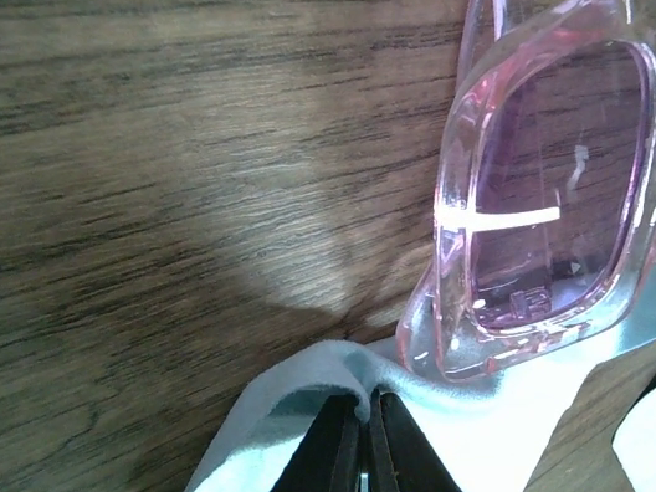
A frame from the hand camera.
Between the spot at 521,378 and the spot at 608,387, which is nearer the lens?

The spot at 521,378.

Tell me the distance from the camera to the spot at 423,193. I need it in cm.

Approx. 9.2 cm.

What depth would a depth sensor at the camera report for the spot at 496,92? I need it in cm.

Approx. 9.0 cm.

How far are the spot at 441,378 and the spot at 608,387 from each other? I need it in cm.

Approx. 11.2 cm.

